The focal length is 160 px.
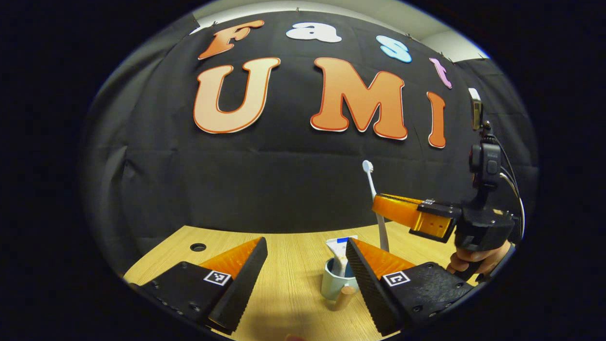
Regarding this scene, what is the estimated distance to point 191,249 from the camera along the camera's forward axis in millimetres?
352

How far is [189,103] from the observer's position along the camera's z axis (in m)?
0.418

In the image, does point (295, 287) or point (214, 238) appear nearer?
point (295, 287)

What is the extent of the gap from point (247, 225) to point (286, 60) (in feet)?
2.319

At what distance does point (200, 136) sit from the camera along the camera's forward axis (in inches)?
17.54

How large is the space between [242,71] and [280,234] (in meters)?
0.705

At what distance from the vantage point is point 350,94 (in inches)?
18.38

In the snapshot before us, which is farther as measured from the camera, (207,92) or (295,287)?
(207,92)

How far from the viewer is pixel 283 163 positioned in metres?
0.493

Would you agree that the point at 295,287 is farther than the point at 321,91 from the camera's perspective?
No

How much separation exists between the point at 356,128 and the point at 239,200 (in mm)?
494

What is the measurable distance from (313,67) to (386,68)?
33.9 cm

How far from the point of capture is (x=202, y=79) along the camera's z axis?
407mm

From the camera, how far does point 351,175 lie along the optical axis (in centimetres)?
52.4

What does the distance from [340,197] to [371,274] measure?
18.58 inches

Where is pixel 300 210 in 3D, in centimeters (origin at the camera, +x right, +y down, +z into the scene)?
(-0.8, 15.9, 52.8)

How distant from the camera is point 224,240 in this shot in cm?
44.7

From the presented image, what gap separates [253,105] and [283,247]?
53.6 centimetres

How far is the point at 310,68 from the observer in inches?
17.22

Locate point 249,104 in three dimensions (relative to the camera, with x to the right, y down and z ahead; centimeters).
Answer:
(-17.4, -24.5, 44.7)

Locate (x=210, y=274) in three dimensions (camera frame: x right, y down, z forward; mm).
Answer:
(-56, 71, 60)
